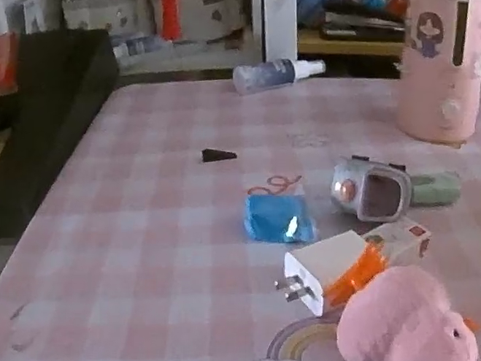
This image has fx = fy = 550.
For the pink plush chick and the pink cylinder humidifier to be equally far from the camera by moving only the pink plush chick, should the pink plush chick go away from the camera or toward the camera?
Away from the camera.

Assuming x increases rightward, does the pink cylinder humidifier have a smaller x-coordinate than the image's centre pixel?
No.

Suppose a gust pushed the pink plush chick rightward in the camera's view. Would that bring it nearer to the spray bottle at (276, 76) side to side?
No.

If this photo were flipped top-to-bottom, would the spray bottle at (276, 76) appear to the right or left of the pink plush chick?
Left.

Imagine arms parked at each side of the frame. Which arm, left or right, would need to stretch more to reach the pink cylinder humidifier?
Left.

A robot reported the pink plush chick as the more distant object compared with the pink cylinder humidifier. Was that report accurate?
No.

